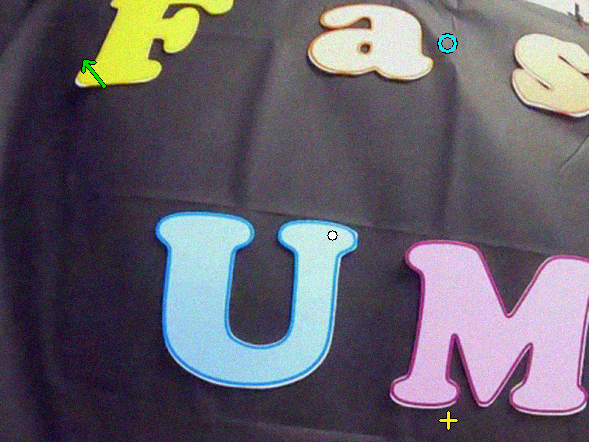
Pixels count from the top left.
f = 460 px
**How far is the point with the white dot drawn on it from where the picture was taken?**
78.5 cm

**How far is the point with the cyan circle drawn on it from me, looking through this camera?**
93.0 cm

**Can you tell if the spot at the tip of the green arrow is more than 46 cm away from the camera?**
yes

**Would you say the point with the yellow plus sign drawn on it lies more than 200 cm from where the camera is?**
no

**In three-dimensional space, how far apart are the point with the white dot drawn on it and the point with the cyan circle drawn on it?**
59.1 cm

